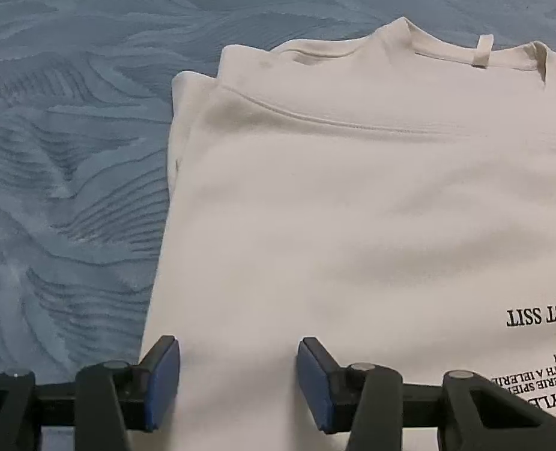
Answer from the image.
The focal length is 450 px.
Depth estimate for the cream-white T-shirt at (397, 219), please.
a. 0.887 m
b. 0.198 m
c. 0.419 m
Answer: b
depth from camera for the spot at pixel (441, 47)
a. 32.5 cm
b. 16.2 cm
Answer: a
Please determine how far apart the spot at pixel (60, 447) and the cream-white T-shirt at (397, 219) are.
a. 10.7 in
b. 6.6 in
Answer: b
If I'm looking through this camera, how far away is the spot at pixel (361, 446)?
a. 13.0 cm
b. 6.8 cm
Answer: b
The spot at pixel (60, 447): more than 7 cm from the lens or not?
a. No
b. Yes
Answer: b
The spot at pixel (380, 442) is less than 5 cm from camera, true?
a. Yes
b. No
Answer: b
